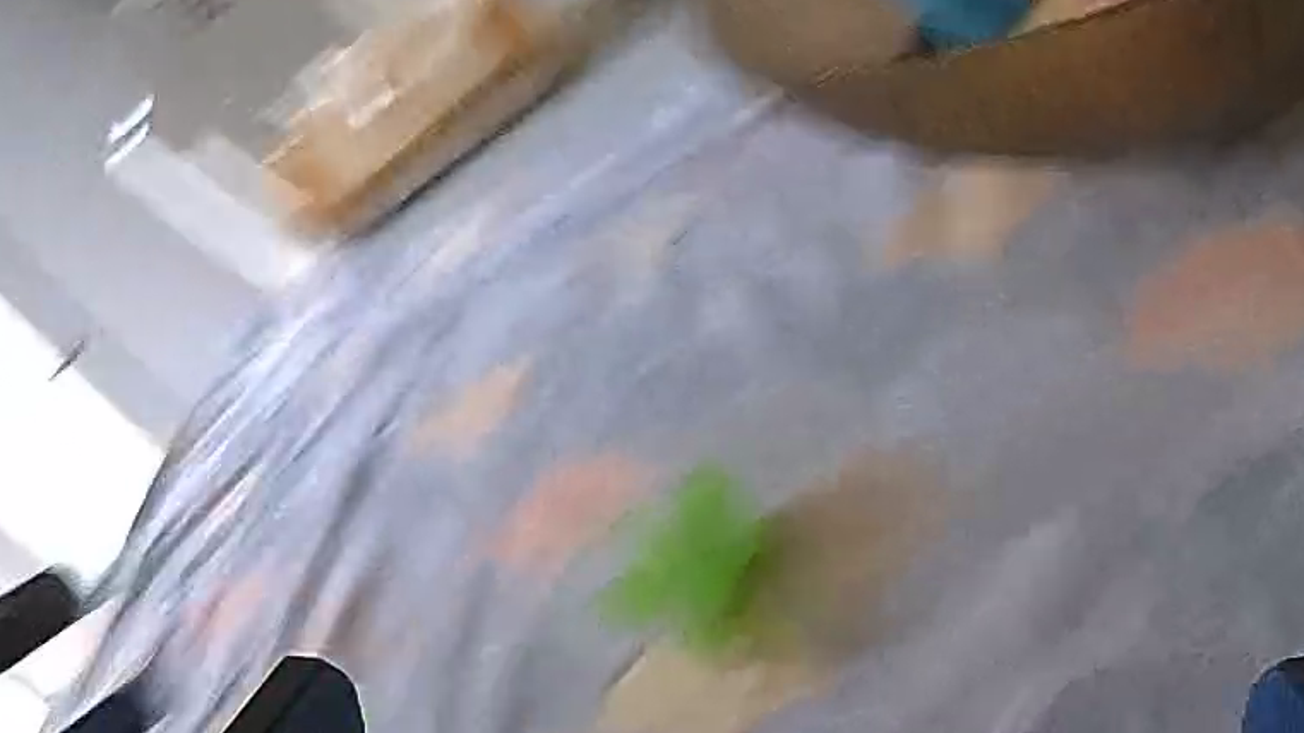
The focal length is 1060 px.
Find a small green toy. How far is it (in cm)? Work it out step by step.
Pixel: (699, 564)
Edge pixels: (647, 527), (756, 600)
Apparent span = √((756 − 647)² + (600 − 527)²) = 131 px
Physical span ≈ 3.0 cm
Depth = focal length × physical span / apparent span = 1060 × 3.0 / 131 = 24.3 cm
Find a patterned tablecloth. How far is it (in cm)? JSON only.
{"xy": [957, 521], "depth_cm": 21.8}
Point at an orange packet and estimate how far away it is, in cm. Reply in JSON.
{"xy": [425, 84], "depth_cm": 57.8}
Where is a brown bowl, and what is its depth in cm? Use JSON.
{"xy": [1128, 76], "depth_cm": 19.6}
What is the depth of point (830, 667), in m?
0.210
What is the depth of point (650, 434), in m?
0.302
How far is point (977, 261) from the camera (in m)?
0.274
